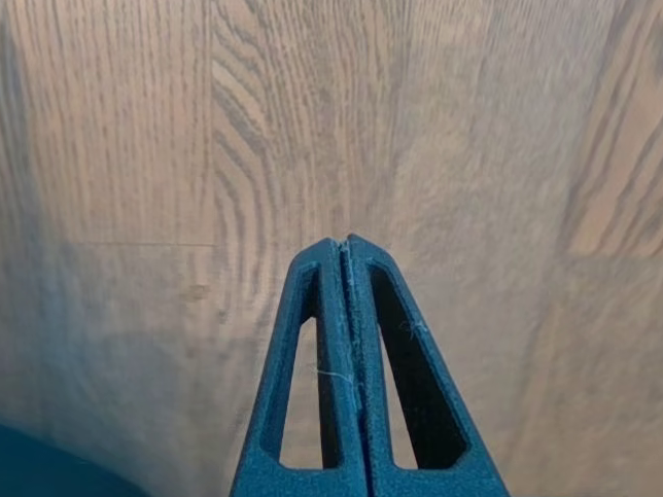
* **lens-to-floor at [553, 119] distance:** 45 centimetres.
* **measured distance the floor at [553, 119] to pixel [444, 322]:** 16 centimetres.
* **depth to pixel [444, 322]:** 51 centimetres.
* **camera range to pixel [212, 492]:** 57 centimetres.
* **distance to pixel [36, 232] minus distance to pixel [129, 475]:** -10 centimetres.
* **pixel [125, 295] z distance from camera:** 49 centimetres.
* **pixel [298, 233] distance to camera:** 47 centimetres.
